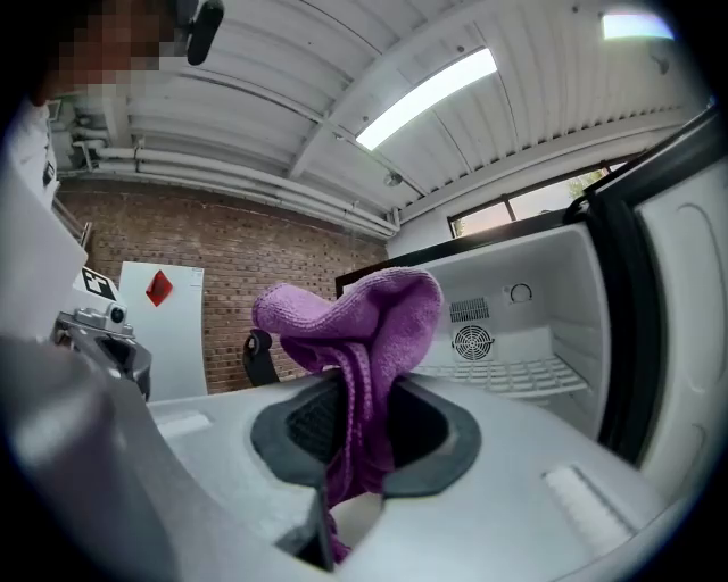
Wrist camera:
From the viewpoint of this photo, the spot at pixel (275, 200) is 148 centimetres away.
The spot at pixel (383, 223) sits 222 centimetres from the camera.
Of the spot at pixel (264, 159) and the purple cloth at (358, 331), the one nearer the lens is the purple cloth at (358, 331).
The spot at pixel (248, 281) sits 133 centimetres from the camera.
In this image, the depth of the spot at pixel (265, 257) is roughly 147 centimetres.
